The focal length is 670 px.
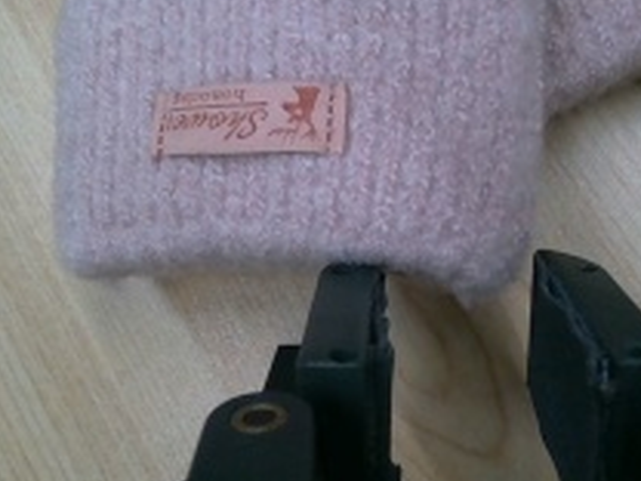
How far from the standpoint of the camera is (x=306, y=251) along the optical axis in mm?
102

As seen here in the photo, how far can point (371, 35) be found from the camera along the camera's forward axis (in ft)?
0.352

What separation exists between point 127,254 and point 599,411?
0.260 feet

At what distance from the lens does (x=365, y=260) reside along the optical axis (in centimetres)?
10.0

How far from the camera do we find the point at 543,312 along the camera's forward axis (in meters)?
0.086

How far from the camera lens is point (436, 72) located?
10.4cm

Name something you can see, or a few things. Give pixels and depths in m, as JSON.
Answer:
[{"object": "labelled pink cuff", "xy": [303, 121], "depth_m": 0.108}]

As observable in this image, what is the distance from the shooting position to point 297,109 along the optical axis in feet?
0.354

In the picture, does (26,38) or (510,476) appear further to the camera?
(26,38)

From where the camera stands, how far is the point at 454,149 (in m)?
0.103

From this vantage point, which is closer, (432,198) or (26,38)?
(432,198)

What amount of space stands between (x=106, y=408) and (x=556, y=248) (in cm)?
8.8

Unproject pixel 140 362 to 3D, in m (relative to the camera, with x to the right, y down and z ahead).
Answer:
(-0.033, 0.023, 0.129)

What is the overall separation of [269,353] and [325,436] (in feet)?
0.174

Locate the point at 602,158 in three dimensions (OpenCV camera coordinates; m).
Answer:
(0.051, -0.015, 0.116)

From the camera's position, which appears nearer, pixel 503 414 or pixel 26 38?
pixel 503 414

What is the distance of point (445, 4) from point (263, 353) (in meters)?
0.068

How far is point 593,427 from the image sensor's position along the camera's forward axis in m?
0.069
